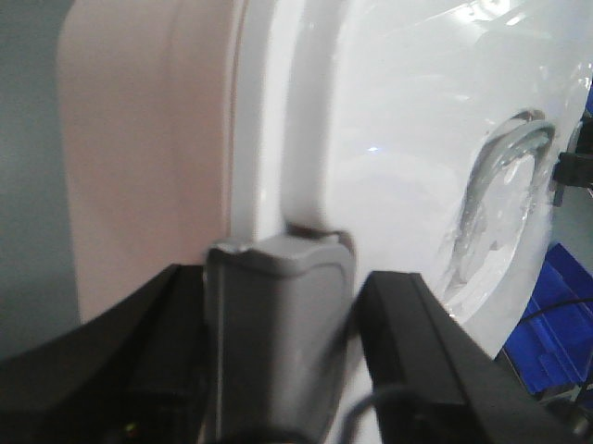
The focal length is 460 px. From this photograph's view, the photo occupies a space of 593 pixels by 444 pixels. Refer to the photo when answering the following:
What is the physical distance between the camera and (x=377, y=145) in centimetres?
11.6

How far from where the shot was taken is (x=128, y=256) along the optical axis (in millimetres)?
140

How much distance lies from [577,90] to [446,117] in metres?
0.175

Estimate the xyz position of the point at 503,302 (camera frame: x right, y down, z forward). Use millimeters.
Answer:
(159, 74, 333)

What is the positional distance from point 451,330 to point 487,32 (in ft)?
0.339

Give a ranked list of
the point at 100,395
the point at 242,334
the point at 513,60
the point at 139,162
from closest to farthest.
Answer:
the point at 100,395, the point at 242,334, the point at 139,162, the point at 513,60

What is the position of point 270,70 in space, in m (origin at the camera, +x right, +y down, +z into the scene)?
(-0.003, -0.026, 0.092)

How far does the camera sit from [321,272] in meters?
0.094

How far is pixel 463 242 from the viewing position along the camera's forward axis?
0.201 meters

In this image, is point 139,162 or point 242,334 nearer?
point 242,334

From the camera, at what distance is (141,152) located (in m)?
0.119

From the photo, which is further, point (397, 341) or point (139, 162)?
point (139, 162)

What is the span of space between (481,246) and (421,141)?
0.377 ft

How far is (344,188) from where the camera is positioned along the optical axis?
0.354 feet

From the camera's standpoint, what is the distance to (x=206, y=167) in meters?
0.103

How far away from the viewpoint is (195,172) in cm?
10.6

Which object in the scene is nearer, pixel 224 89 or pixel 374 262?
pixel 224 89

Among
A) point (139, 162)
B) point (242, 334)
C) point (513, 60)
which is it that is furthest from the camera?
point (513, 60)

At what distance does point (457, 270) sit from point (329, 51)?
15.2cm

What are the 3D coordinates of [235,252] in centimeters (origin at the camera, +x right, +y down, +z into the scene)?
(-0.9, 1.0, 8.8)

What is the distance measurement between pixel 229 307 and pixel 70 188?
8.8cm

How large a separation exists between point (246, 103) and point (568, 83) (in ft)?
0.725

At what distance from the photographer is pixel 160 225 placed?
4.89 inches
